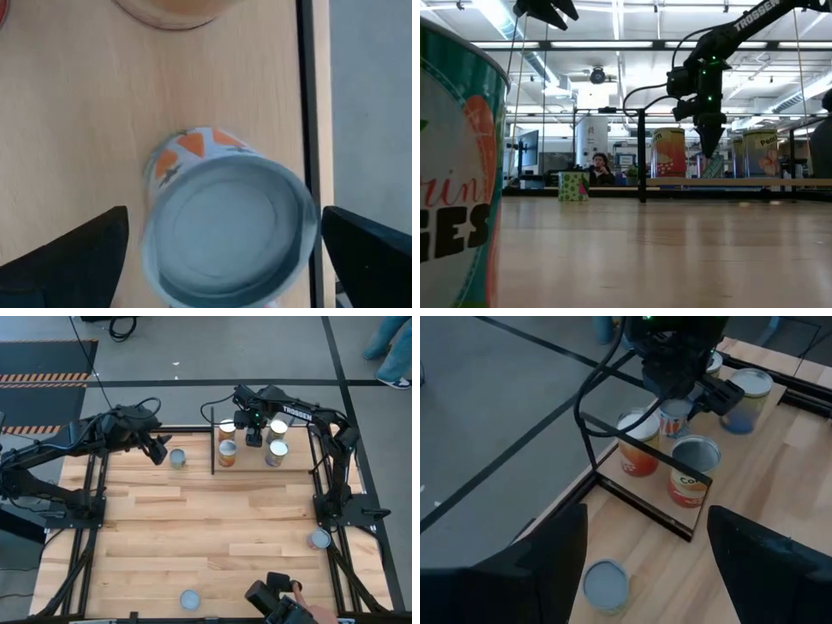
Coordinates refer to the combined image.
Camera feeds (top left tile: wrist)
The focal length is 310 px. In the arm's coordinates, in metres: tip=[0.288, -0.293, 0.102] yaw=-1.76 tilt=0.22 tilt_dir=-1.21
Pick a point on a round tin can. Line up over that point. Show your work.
Round tin can: at (227, 229)
Spot straight below the gripper: (221, 205)
Error right in the image: about 0.003 m
Error up in the image: about -0.011 m
Image right, in the arm's axes = (cos(yaw), sin(yaw)) = (cos(-1.76), sin(-1.76)) = (-0.188, -0.982)
Image up, in the arm's axes = (-sin(yaw), cos(yaw)) = (0.982, -0.188)
Move = error right * image right + error up * image up = 0.003 * (-0.188, -0.982) + (-0.011) * (0.982, -0.188) = (-0.011, -0.001) m
Target = tip + move = (0.288, -0.293) + (-0.011, -0.001) = (0.277, -0.294) m
Distance to move = sqrt((-0.011)^2 + (-0.001)^2) = 0.011 m
Lined up before moving (within 0.02 m)? 0.011 < 0.02, so yes
